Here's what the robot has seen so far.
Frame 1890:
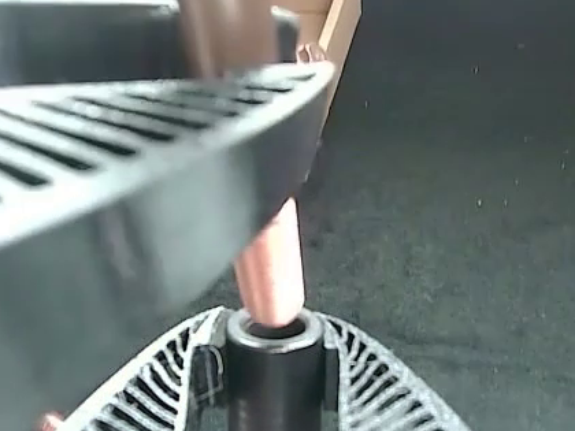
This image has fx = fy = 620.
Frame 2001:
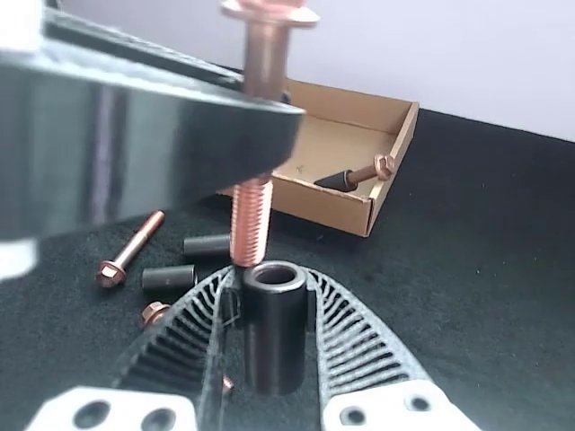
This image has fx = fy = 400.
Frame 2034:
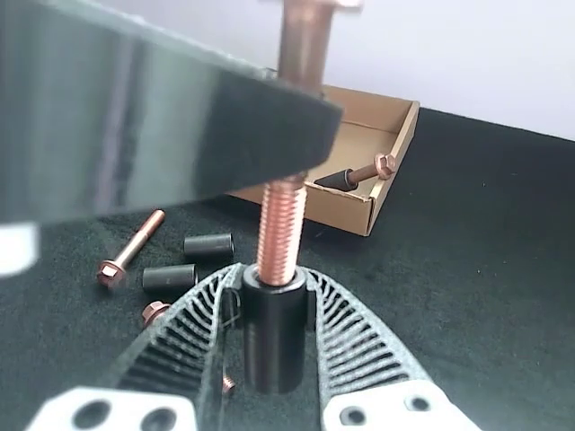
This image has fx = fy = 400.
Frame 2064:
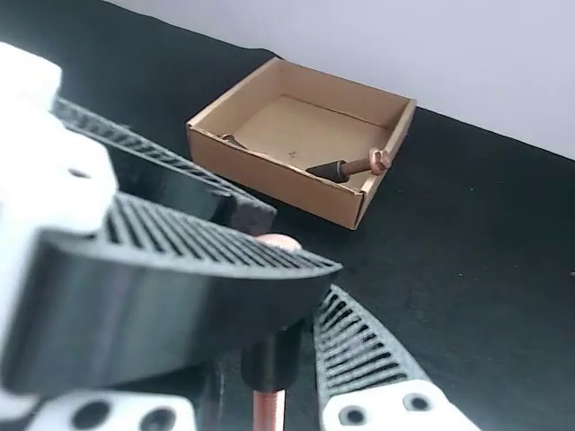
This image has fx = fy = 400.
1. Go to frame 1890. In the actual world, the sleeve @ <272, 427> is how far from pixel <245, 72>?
It's about 2.9 in.
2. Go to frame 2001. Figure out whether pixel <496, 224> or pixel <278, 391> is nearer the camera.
It looks like pixel <278, 391> is nearer.
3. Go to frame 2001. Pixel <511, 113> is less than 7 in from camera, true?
nope
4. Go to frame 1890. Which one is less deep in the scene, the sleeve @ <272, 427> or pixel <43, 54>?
It's pixel <43, 54>.
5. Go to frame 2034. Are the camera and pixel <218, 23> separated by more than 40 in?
nope
